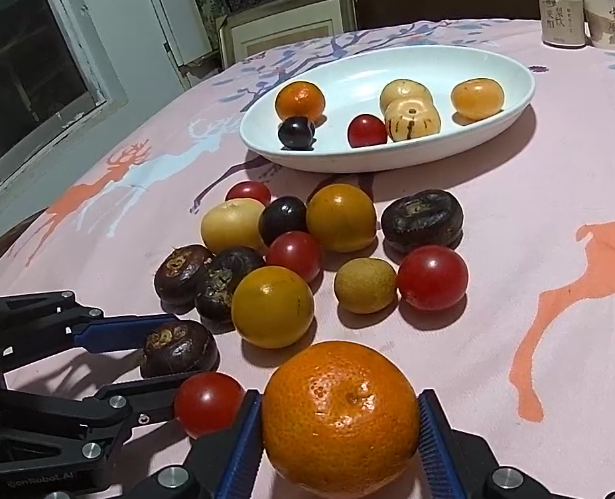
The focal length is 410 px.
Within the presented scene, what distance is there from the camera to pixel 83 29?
4.069 feet

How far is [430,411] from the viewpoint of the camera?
3.99 inches

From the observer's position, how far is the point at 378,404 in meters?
0.10

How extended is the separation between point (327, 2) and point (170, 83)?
72.1 centimetres

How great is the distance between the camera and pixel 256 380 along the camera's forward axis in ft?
0.59

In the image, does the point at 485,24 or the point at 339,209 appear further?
the point at 485,24

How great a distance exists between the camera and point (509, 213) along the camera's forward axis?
8.36 inches

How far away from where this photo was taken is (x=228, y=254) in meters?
0.22

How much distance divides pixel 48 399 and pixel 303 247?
0.14m

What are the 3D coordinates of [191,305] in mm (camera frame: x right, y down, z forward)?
(-70, 32, 235)

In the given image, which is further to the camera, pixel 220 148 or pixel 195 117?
pixel 195 117

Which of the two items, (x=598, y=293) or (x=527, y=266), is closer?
(x=598, y=293)

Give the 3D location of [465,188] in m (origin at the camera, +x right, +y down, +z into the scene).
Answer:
(0.098, -0.040, 0.243)

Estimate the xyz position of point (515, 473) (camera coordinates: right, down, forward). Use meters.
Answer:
(0.043, 0.046, 0.067)

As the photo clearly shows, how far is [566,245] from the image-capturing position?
7.03 inches

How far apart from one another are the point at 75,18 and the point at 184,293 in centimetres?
159.2

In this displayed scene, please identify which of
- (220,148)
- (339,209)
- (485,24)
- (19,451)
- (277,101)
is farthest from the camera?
(485,24)

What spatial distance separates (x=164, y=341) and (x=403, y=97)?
0.24 m

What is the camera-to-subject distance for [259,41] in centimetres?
156.0

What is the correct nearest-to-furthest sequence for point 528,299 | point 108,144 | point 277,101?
point 528,299, point 277,101, point 108,144

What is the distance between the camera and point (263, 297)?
0.17 m

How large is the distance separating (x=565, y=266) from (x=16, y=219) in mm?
1489

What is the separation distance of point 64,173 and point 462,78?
138.8cm
